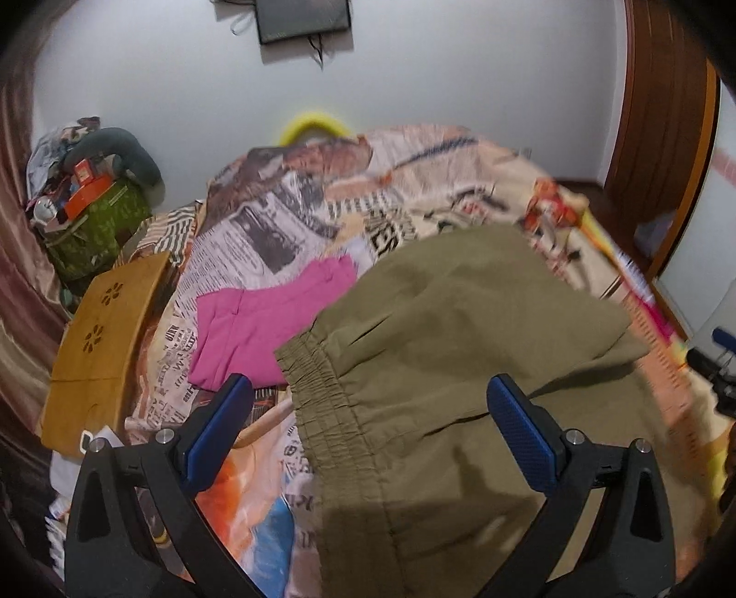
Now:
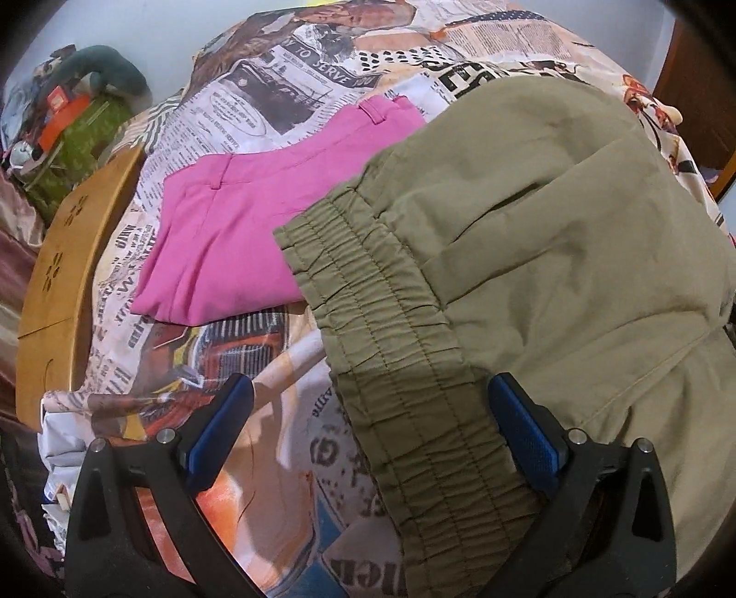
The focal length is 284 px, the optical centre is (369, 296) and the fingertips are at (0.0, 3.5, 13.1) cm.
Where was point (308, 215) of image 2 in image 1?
[289, 344]
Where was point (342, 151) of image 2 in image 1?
[308, 298]
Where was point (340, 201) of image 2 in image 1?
[303, 337]
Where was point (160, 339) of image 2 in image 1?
[204, 399]
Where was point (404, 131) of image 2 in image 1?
[340, 289]
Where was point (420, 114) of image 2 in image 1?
[355, 269]
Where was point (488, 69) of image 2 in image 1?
[398, 231]
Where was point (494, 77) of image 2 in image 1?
[398, 242]
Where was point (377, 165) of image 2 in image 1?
[321, 317]
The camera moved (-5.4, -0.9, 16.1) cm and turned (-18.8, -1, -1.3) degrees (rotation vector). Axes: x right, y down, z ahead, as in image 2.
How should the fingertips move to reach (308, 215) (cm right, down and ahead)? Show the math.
Same point in image 1: (289, 344)
Lens distortion: too large to triangulate
Depth by eye: about 14.3 cm
Right of the camera: about -3.2 cm
Down from the camera: about -4.3 cm
Offset = (right, down, depth) - fingertips = (-3.2, -4.3, 14.3) - (0.0, 3.5, 13.1) = (-3.2, -7.8, 1.2) cm
If I closed now, would that point be between the fingertips? no
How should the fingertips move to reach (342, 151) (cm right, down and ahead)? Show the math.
Same point in image 1: (308, 298)
Lens distortion: too large to triangulate
Depth by eye: about 19.7 cm
Right of the camera: about -2.1 cm
Down from the camera: about -11.2 cm
Offset = (right, down, depth) - fingertips = (-2.1, -11.2, 19.7) - (0.0, 3.5, 13.1) = (-2.1, -14.7, 6.6) cm
If I closed now, would that point be between the fingertips? no
